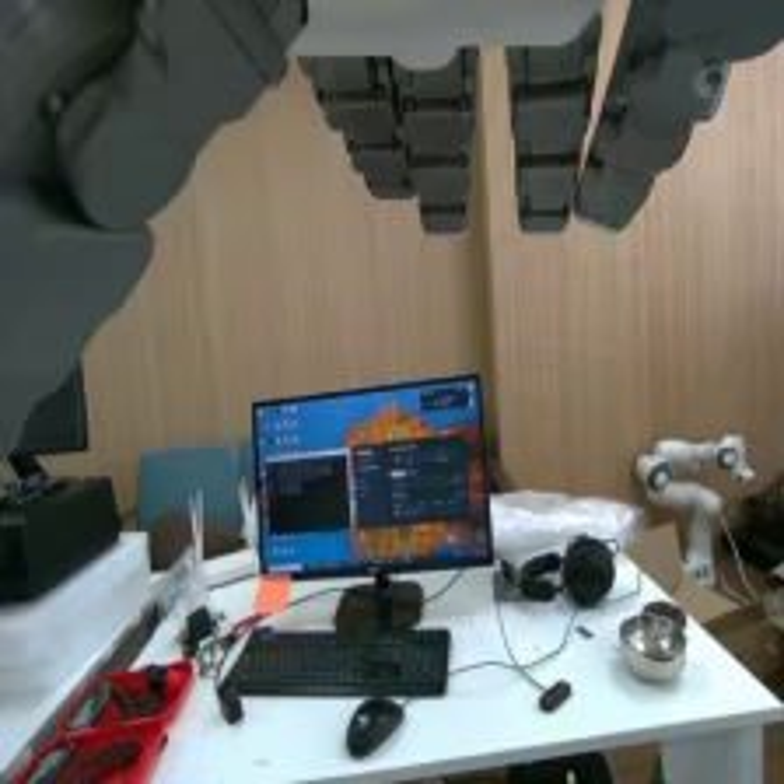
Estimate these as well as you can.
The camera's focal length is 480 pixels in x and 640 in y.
Tapping the metal bowl at pixel <652, 645> on its right edge sends it which way, away from the centre or toward the centre of the image?

toward the centre

If a robot planned a grasp for the monitor assuming it was the size of the metal bowl at pixel <652, 645>, would it underestimate or overestimate the object's width?

underestimate

